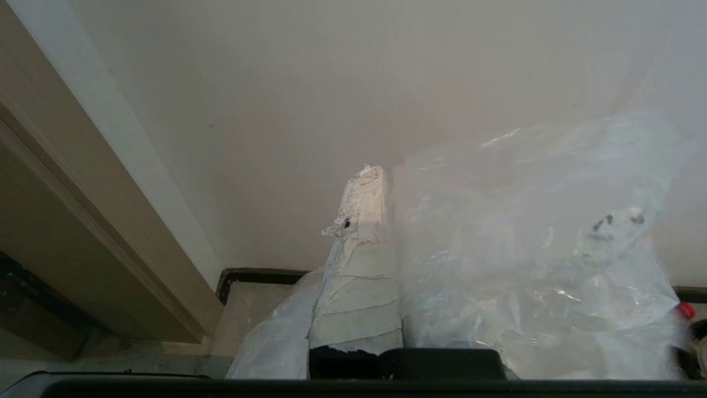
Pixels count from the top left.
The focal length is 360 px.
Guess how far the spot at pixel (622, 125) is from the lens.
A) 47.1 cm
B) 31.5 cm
A

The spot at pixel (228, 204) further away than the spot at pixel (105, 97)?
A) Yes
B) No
A

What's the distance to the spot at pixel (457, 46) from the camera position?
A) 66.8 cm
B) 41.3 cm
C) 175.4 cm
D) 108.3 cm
B

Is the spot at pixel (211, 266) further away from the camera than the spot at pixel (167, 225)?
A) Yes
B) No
A

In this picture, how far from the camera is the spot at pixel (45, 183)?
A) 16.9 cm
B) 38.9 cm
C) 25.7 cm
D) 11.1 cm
B

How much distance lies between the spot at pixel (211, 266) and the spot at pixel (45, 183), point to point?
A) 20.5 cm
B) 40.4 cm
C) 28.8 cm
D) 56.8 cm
B

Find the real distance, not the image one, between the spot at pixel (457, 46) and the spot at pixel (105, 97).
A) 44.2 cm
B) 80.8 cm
A

